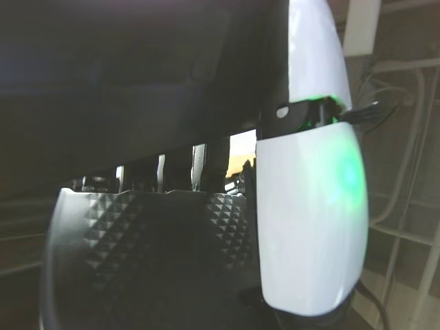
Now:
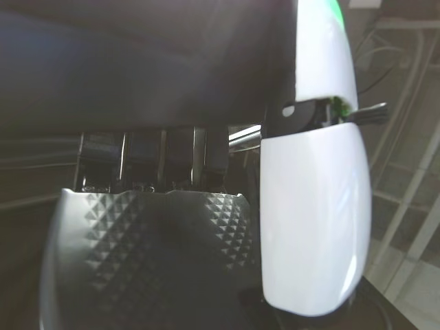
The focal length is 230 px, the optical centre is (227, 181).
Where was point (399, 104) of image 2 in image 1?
[411, 140]
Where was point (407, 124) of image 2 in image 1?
[423, 160]
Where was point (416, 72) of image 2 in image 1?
[422, 108]
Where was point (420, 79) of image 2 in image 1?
[428, 114]
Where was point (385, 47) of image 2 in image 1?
[385, 88]
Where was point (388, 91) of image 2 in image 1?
[397, 129]
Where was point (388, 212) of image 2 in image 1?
[420, 256]
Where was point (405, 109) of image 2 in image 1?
[419, 145]
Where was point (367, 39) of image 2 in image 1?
[366, 82]
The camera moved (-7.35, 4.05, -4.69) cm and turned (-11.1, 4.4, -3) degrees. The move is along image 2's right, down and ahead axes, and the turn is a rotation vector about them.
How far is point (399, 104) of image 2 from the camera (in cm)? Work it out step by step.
In image 1: (411, 140)
Lens distortion: too large to triangulate
Estimated depth ~ 181.4 cm
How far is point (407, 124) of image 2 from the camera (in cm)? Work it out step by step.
In image 1: (423, 160)
Lens distortion: too large to triangulate
Estimated depth ~ 182.7 cm
